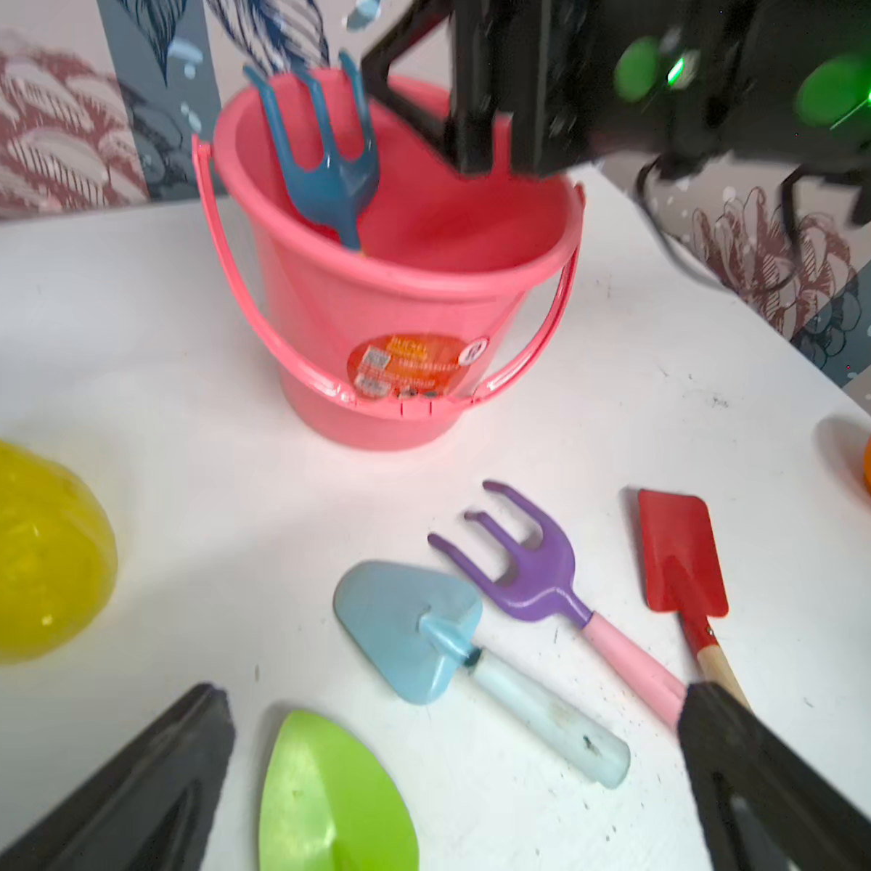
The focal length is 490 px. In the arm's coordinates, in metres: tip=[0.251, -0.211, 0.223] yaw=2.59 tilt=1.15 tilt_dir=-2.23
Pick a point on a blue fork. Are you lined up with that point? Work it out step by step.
Blue fork: pixel (333, 191)
Where the gripper would land if lowered vertically: (358, 787)
Gap right in the picture ≈ -0.065 m
Gap up in the picture ≈ 0.297 m
Picture right, in the arm's axes = (cos(yaw), sin(yaw)) = (cos(2.59), sin(2.59)) = (-0.852, 0.524)
Picture up, in the arm's axes = (-sin(yaw), cos(yaw)) = (-0.524, -0.852)
Move = gap right * picture right + gap up * picture up = -0.065 * (-0.852, 0.524) + 0.297 * (-0.524, -0.852) = (-0.100, -0.287) m
New position = tip + move = (0.251, -0.211) + (-0.100, -0.287) = (0.151, -0.498) m
Distance to move = sqrt((-0.100)^2 + (-0.287)^2) = 0.304 m
Lined up (within 0.02 m)? 0.304 >= 0.02, so no
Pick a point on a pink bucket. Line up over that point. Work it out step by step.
Pink bucket: pixel (382, 331)
Where the gripper would land if lowered vertically: (358, 787)
Gap right in the picture ≈ -0.022 m, ignoring height (the point only appears right of the landing spot because of the viewpoint)
Gap up in the picture ≈ 0.179 m
Picture right, in the arm's axes = (cos(yaw), sin(yaw)) = (cos(2.59), sin(2.59)) = (-0.852, 0.524)
Picture up, in the arm's axes = (-sin(yaw), cos(yaw)) = (-0.524, -0.852)
Move = gap right * picture right + gap up * picture up = -0.022 * (-0.852, 0.524) + 0.179 * (-0.524, -0.852) = (-0.075, -0.164) m
New position = tip + move = (0.251, -0.211) + (-0.075, -0.164) = (0.176, -0.375) m
Distance to move = sqrt((-0.075)^2 + (-0.164)^2) = 0.180 m
Lined up before moving (within 0.02 m)? 0.180 >= 0.02, so no
